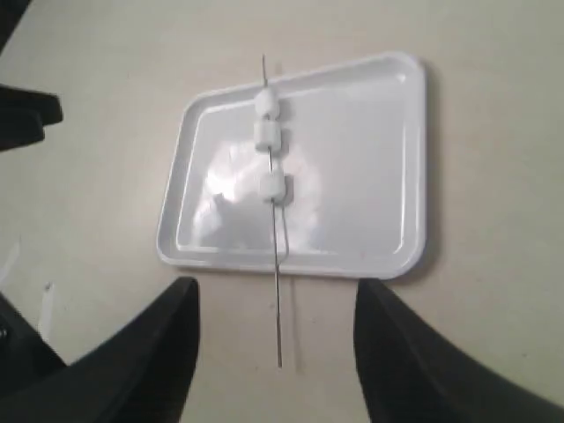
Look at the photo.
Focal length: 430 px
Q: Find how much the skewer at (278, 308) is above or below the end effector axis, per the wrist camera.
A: down: 13.8 cm
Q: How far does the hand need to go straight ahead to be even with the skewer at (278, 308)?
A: 19.2 cm
